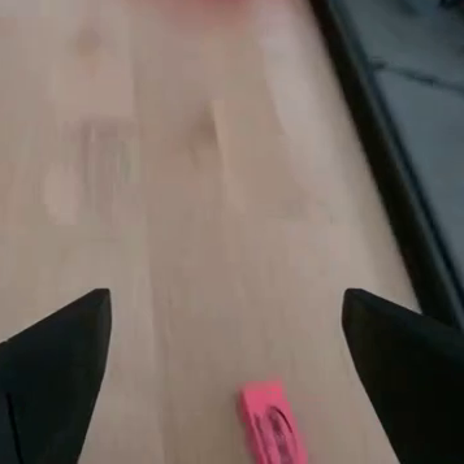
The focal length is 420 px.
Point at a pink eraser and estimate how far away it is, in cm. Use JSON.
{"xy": [274, 438], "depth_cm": 16.8}
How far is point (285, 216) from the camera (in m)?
0.233
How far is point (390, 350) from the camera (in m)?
0.085
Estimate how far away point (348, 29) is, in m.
0.325
